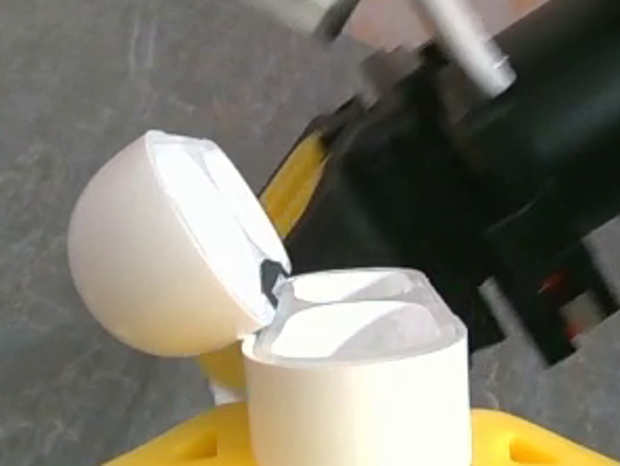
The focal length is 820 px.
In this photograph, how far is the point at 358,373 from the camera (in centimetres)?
6.8

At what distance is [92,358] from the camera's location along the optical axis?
0.437m

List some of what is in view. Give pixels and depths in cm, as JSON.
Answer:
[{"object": "open charging case", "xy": [355, 456], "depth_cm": 7.0}]

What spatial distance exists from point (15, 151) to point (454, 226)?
0.427 m

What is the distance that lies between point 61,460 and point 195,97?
325 mm

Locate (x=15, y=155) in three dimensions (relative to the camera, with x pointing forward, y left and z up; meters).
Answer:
(0.542, 0.191, 0.051)

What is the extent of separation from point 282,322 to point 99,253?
0.017 meters

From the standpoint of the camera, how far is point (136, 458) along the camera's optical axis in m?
0.080

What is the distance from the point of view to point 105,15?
0.702 m

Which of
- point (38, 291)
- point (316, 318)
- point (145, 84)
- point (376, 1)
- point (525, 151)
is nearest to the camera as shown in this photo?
point (316, 318)

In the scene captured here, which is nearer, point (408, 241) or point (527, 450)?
point (527, 450)

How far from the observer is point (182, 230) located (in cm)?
6.9

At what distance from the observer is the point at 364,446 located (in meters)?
0.069

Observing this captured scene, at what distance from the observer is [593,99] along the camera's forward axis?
0.180m

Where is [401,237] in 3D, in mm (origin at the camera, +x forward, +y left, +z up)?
(187, -21, -1)

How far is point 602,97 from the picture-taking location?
18.0 cm

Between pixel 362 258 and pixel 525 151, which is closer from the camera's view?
pixel 525 151
